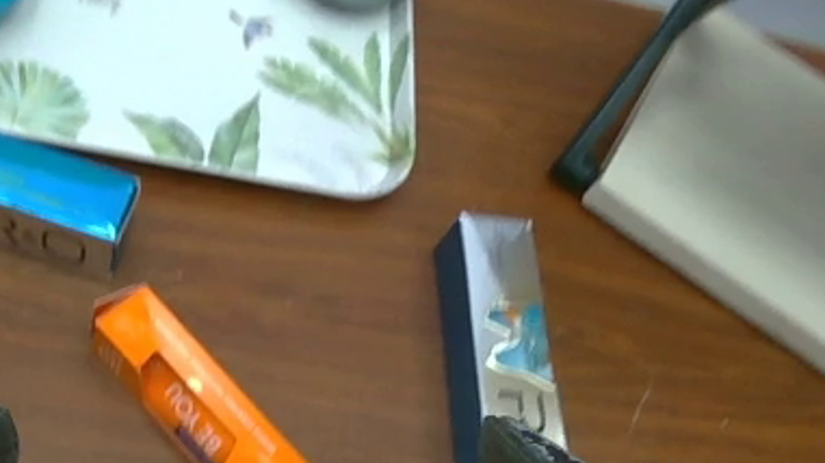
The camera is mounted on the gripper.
<question>How far must the arm move sideways so the gripper is aligned with the blue box seen at column 501, row 375, in meters? Answer in JSON. Use signs: + is right.</question>
<answer>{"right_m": 0.123}</answer>
<question>depth of the blue box seen at column 501, row 375
Use meters. Answer in JSON.</question>
<answer>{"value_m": 0.455}</answer>
